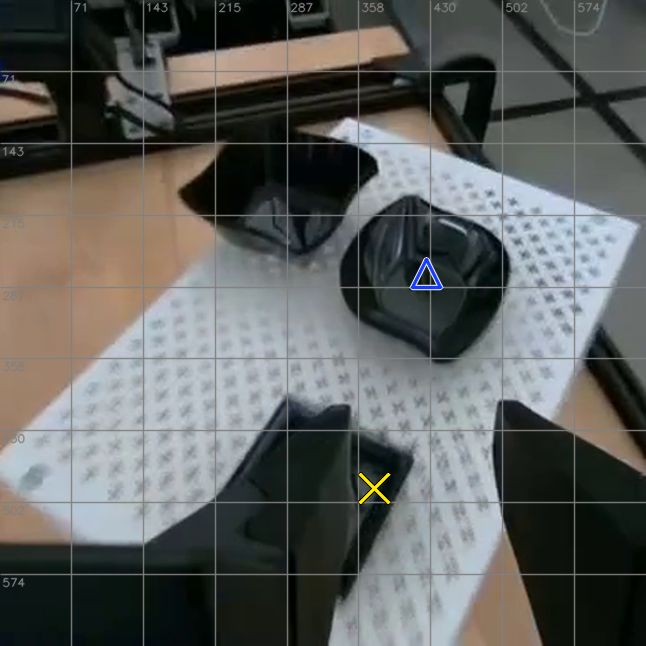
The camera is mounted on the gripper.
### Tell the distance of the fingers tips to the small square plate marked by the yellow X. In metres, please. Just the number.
0.135

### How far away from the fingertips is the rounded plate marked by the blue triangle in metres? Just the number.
0.197

